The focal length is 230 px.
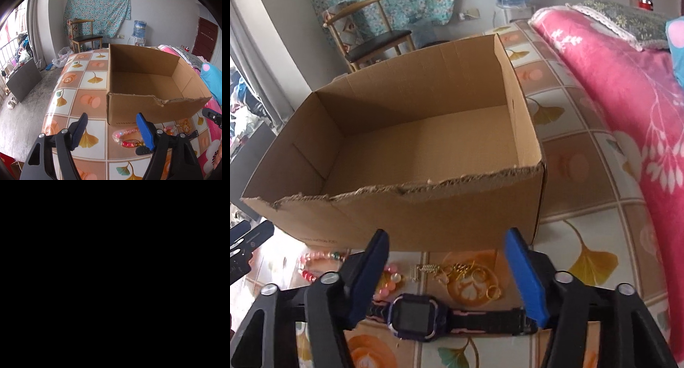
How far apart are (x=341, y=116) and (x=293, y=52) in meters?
1.450

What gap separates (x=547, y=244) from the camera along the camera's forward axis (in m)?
0.173

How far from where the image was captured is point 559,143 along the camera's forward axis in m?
0.225

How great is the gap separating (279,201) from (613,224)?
27.8 centimetres

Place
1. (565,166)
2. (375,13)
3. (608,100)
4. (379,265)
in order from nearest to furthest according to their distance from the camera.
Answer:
1. (379,265)
2. (565,166)
3. (608,100)
4. (375,13)

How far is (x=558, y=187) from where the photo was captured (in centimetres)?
19.8

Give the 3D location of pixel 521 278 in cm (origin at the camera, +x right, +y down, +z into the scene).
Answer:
(2.8, 4.1, 8.9)

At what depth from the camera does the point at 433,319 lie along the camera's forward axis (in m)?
0.148

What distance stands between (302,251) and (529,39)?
1.779 feet

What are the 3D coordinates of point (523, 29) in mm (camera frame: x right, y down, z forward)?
(161, -365, 430)

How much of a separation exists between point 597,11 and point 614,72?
0.277m

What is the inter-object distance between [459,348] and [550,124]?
0.245 metres

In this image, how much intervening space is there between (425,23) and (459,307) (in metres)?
1.773

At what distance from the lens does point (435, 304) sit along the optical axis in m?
0.156

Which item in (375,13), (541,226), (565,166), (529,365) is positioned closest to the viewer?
(529,365)

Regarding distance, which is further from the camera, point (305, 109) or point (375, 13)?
point (375, 13)

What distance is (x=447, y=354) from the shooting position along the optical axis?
13.9cm

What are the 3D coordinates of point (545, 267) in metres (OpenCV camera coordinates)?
(0.036, 0.034, 0.081)

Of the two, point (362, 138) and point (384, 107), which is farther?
point (362, 138)

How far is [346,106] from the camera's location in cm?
30.0

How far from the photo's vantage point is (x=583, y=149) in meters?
0.210

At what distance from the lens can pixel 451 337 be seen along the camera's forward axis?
14.7cm
